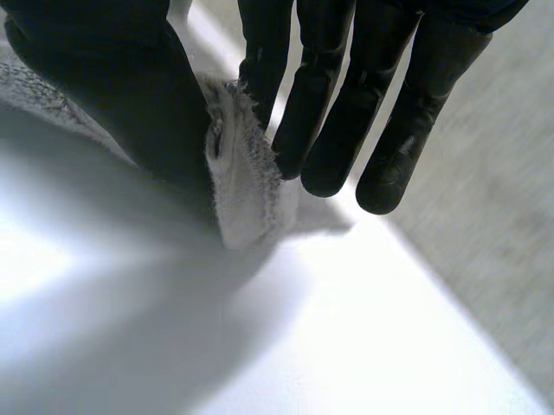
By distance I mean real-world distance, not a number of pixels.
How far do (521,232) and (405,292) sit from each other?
0.19m

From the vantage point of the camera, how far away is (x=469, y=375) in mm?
440

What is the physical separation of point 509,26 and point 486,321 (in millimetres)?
434

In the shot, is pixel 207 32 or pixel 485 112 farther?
pixel 207 32

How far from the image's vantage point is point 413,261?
0.55 metres

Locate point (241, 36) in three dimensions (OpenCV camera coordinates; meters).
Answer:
(-0.069, -0.354, 0.714)

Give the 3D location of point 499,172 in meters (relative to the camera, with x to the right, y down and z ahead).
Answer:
(0.330, -0.047, 0.496)

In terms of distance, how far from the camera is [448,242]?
0.54 meters

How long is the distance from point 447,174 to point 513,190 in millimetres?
90

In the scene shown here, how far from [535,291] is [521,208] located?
4.80 inches

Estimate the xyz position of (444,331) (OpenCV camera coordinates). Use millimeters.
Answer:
(239, 178, 474)

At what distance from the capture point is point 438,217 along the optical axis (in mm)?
547

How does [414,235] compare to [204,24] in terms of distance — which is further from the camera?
[204,24]

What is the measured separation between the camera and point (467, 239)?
52.8 cm

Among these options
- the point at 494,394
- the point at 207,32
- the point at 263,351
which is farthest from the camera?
the point at 207,32

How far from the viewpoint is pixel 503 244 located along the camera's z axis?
1.649 feet

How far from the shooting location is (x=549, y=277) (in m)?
0.48

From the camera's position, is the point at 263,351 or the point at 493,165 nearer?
the point at 263,351

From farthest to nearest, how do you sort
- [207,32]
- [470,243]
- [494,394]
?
[207,32] > [470,243] > [494,394]

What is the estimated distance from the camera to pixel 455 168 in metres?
0.53

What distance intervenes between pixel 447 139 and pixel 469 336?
29.9cm

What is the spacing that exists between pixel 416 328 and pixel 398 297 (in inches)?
1.75

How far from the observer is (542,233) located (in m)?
0.48
